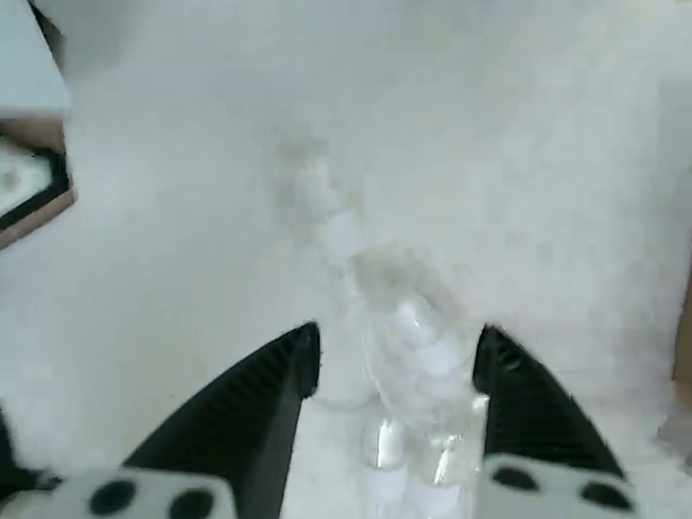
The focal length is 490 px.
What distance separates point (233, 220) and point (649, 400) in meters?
0.213

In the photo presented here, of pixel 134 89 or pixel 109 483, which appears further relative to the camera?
pixel 134 89

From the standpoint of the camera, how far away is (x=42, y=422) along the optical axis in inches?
8.44

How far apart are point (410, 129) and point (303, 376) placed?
0.348 ft

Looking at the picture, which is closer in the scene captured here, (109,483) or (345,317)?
(109,483)

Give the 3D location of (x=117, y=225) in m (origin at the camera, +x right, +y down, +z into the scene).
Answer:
(-0.091, -0.013, 0.187)

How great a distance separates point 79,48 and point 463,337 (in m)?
0.184

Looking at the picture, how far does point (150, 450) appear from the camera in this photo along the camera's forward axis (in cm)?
8.2

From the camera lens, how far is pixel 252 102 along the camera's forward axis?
0.176 meters

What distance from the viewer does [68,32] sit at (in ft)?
0.536

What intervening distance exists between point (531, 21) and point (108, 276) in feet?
0.608

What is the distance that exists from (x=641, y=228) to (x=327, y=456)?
6.83 inches

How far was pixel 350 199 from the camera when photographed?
0.191 metres

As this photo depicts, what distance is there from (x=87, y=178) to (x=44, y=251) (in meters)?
0.035

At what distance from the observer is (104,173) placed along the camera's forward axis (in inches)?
7.09

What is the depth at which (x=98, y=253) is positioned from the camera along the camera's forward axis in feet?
0.624

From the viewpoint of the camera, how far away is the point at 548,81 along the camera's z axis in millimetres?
181

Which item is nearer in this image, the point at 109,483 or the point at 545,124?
the point at 109,483

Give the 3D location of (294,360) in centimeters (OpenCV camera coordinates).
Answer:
(-1.4, 2.4, 11.5)

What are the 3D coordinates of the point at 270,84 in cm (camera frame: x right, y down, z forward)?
(-3.0, -6.2, 17.4)

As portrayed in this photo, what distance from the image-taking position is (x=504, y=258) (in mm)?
205
